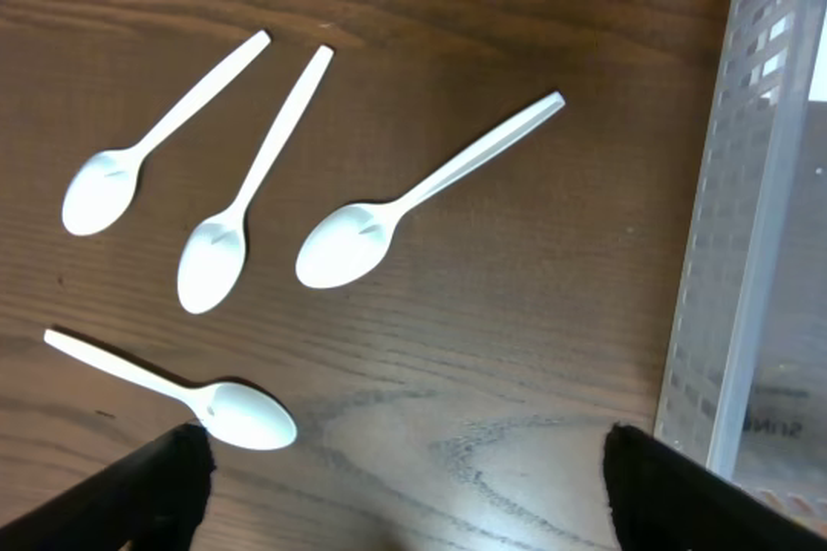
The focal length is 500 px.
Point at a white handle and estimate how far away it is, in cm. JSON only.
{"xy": [247, 52], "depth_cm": 27.4}
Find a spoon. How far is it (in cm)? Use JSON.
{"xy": [345, 245], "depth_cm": 27.4}
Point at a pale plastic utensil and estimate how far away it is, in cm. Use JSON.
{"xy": [247, 420], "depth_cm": 29.1}
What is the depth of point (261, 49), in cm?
27.3
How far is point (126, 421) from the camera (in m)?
0.31
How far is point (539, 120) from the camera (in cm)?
25.5
